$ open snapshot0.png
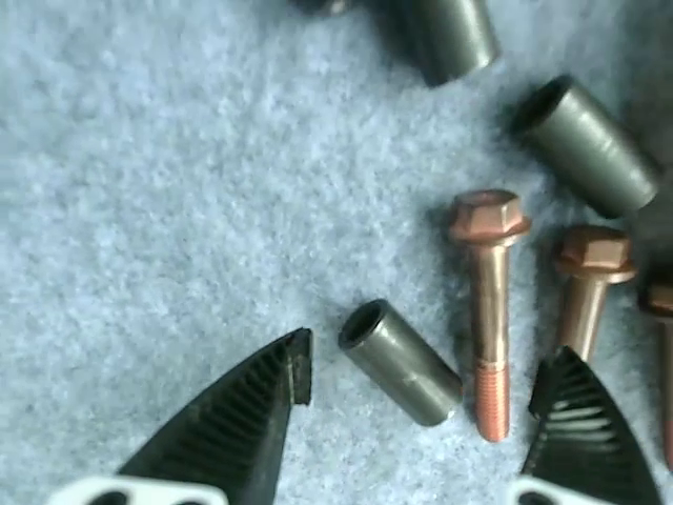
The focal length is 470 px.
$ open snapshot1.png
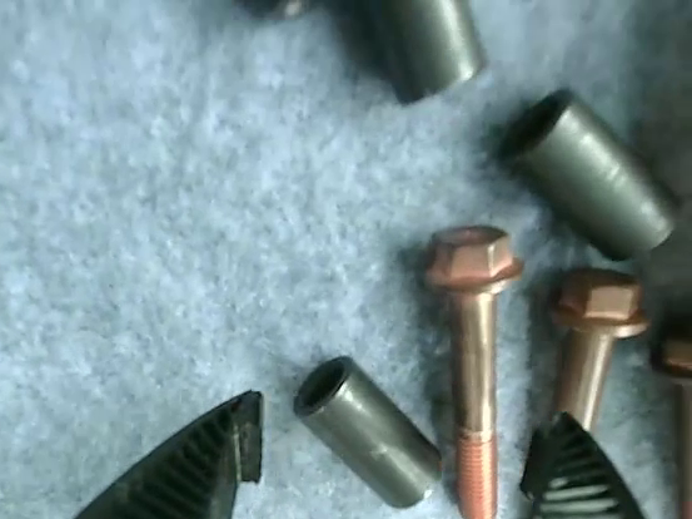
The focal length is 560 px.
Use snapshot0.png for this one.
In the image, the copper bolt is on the right.
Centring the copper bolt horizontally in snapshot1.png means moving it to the left.
